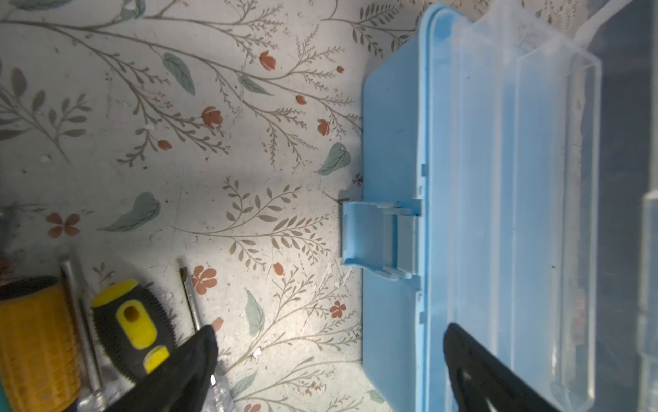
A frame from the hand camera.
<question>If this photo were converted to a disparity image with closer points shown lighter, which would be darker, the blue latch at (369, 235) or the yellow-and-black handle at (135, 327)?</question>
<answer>The blue latch.</answer>
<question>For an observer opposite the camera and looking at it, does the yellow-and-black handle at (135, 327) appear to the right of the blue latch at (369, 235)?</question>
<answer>Yes.</answer>
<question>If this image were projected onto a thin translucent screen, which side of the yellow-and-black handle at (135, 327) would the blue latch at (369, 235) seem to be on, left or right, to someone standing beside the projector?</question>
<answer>Right.</answer>
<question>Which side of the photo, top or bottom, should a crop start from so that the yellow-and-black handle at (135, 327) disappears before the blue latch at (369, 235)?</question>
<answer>Bottom.</answer>
